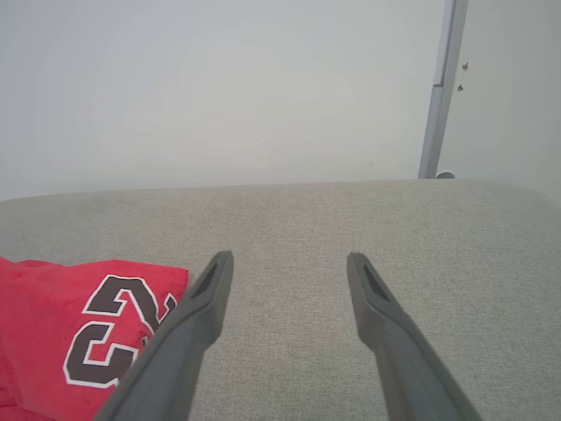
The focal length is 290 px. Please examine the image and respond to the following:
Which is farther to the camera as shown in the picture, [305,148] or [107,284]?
[305,148]

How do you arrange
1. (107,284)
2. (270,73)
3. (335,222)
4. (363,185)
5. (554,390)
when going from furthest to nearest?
(270,73)
(363,185)
(335,222)
(107,284)
(554,390)

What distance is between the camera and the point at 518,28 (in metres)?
0.505

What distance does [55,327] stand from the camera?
0.728 feet

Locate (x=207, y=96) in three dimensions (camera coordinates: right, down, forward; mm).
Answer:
(-141, -219, 561)

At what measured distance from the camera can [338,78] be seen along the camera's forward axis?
1.707 feet

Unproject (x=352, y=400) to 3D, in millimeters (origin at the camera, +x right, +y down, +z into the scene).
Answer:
(50, 134, 202)

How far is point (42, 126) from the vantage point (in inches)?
24.85

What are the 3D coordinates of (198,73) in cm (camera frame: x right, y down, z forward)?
(-15.1, -25.3, 53.9)

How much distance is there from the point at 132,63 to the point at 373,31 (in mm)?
435

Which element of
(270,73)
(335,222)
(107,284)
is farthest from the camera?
(270,73)

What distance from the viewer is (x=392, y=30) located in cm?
47.4

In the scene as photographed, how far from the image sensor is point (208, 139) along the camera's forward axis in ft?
1.999

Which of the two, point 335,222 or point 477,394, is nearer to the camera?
point 477,394

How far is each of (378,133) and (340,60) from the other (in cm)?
15.5

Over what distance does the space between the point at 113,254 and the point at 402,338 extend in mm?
379

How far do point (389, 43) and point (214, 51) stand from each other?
11.92 inches

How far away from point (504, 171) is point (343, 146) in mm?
395

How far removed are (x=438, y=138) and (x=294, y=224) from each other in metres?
0.441

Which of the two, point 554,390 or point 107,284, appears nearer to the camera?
point 554,390

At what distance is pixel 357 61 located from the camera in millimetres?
502

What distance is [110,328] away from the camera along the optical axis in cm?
21.9

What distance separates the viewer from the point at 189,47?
513 millimetres
